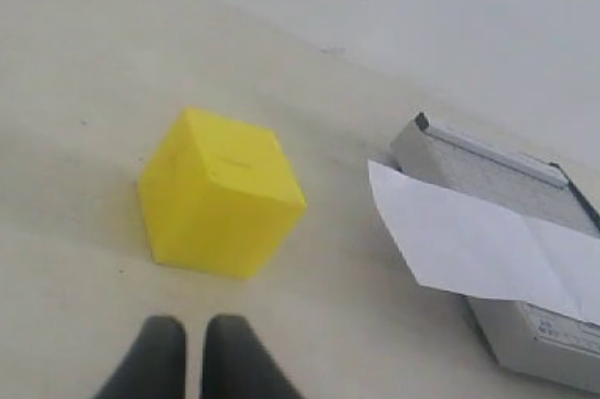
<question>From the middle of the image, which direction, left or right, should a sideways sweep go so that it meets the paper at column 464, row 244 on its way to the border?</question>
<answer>right</answer>
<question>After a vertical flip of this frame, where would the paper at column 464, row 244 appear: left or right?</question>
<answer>right</answer>
